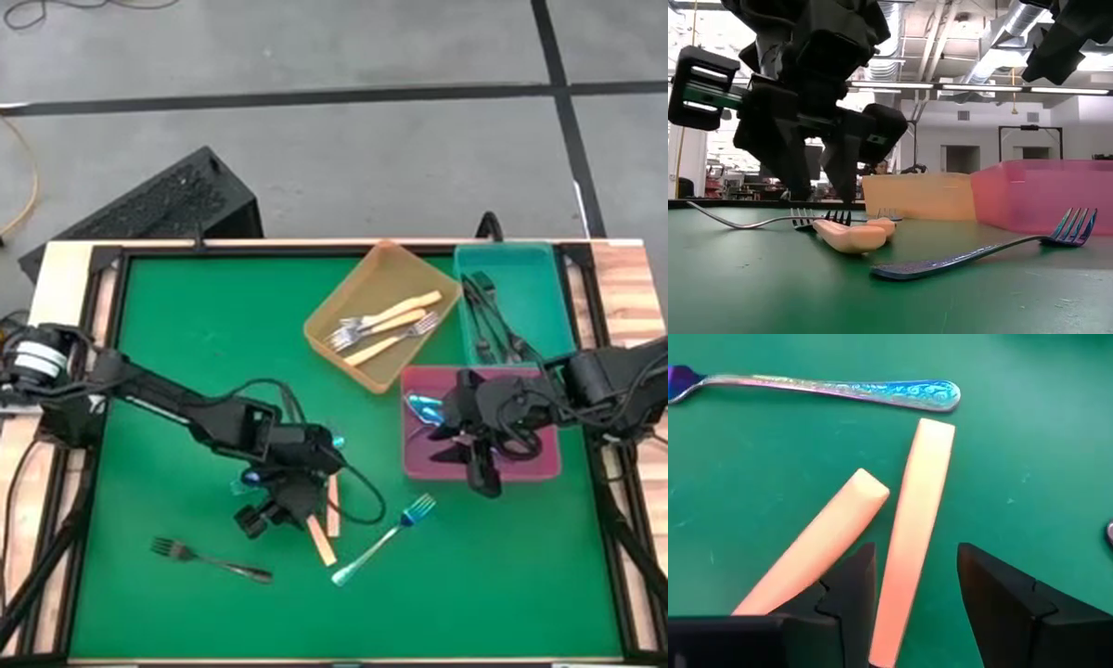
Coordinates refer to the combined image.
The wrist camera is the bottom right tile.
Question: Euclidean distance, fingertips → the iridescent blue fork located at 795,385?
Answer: approx. 11.2 cm

